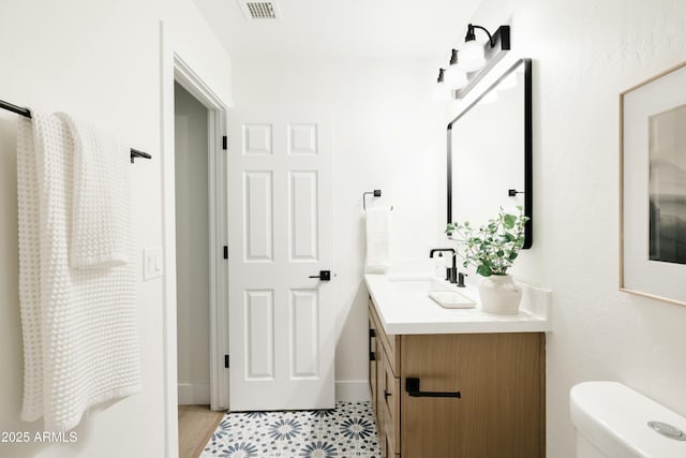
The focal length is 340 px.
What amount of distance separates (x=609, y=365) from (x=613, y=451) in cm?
35

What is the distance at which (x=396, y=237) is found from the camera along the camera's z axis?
2414 millimetres

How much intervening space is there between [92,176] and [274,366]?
1.80m

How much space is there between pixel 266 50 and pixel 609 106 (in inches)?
79.2

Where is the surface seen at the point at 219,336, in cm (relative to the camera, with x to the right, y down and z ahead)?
(-84, 73, 231)

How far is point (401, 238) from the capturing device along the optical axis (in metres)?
2.42

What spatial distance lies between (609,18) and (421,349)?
1.16 metres

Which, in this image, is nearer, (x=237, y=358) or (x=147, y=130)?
(x=147, y=130)

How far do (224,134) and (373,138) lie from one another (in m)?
1.02

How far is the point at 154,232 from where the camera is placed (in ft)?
4.43

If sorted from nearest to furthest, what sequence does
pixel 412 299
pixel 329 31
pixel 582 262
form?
1. pixel 582 262
2. pixel 412 299
3. pixel 329 31

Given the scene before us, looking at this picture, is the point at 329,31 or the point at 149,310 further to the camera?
the point at 329,31

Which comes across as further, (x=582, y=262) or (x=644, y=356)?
(x=582, y=262)

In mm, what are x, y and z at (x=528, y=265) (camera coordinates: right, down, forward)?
(750, 147, 1367)

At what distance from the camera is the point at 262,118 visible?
2.26 meters

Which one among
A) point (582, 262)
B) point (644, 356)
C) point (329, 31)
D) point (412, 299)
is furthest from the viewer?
point (329, 31)

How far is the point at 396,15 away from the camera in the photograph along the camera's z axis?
1896 mm

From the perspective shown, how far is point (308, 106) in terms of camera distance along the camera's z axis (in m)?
2.36

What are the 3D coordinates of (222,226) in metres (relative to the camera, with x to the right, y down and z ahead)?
(-0.82, -0.01, 2.30)

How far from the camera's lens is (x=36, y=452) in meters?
0.80

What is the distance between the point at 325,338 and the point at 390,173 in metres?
1.23

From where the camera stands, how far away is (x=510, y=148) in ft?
4.78

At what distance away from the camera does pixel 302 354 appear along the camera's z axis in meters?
2.29
